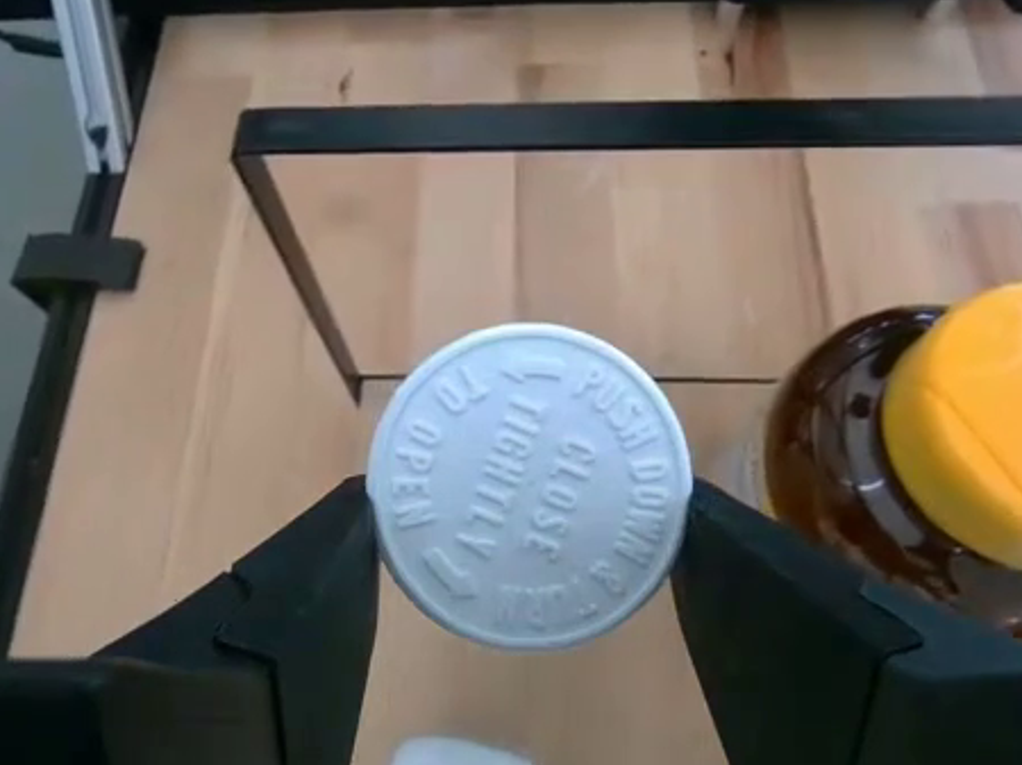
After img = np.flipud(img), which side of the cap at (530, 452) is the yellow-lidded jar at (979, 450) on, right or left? right
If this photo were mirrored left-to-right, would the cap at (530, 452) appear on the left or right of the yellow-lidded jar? right
